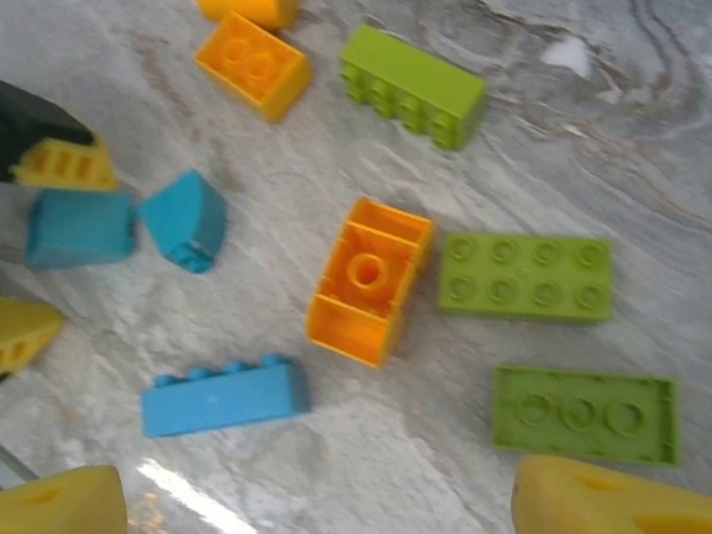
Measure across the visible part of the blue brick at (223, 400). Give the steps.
Actual size ≈ 2.1 cm
Opposite edges: (219, 373), (228, 426)
Size in pixels = √((228 − 219)² + (426 − 373)²) = 54 px
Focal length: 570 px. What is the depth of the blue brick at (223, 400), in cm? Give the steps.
Distance = focal length × actual size ÷ size in pixels = 570 × 2.1 ÷ 54 = 22.2 cm
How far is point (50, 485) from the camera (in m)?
0.083
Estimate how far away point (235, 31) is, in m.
0.277
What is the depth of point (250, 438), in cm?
24.9
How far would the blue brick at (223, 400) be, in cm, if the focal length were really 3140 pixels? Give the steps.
Distance = focal length × actual size ÷ size in pixels = 3140 × 2.1 ÷ 54 = 122.1 cm
